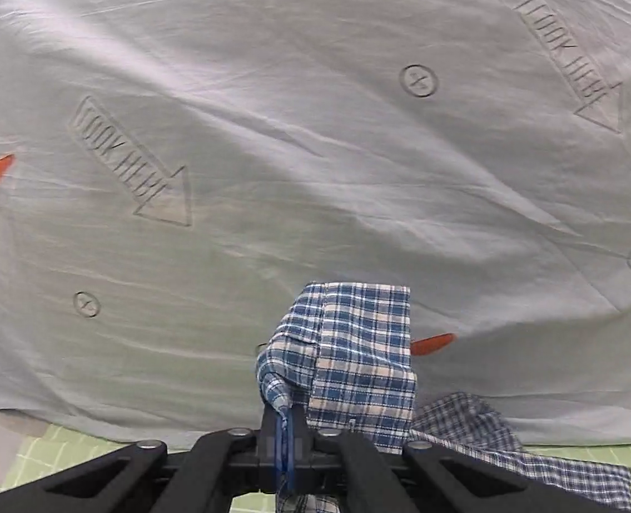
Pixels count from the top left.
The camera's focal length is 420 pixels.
How far into the scene is the surface at <251, 223>, counting from the camera?
1) 125 centimetres
2) 17 centimetres
3) 65 centimetres
4) 33 centimetres
4) 33 centimetres
Figure out whether the surface at <604, 420> or the surface at <105, 30> is nearer the camera.
1) the surface at <105, 30>
2) the surface at <604, 420>
1) the surface at <105, 30>
What distance is the surface at <259, 202> from the camera at?
1) 81 centimetres
2) 21 centimetres
3) 33 centimetres
4) 52 centimetres
3) 33 centimetres
